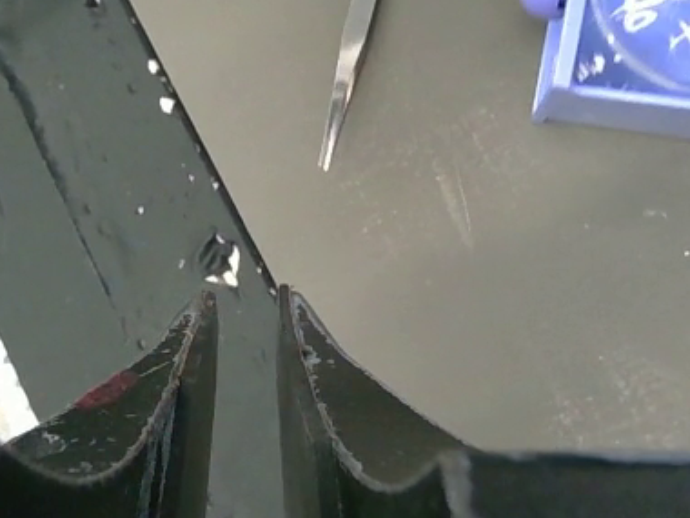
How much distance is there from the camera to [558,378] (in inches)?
10.18

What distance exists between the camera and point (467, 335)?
0.863 feet

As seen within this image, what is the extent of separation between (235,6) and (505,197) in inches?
4.99

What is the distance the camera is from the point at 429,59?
10.28 inches

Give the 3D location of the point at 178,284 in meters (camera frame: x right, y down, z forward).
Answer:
(-0.066, 0.010, 0.278)

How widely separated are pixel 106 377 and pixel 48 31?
0.483 ft

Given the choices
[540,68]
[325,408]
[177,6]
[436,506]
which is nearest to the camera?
[436,506]

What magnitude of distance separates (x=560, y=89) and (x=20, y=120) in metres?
0.214

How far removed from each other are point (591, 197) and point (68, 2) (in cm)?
22.0

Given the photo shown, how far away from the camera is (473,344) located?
10.34 inches

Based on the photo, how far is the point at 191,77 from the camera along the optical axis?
276 mm

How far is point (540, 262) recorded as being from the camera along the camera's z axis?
25.8 cm

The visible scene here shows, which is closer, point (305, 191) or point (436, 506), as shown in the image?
point (436, 506)

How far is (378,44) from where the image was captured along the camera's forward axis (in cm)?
26.4

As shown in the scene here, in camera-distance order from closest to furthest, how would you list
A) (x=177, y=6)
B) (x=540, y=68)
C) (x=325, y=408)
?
(x=325, y=408), (x=540, y=68), (x=177, y=6)

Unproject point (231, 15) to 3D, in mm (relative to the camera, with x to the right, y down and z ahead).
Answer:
(-45, -96, 272)

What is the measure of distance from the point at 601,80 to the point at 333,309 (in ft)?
0.401

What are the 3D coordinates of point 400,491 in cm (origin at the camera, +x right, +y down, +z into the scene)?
(0.3, 1.3, 4.3)

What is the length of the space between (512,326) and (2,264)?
0.682 feet

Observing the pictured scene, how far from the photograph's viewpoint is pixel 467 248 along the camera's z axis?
262 millimetres

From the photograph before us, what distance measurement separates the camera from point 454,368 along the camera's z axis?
0.867ft

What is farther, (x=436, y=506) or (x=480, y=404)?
(x=480, y=404)
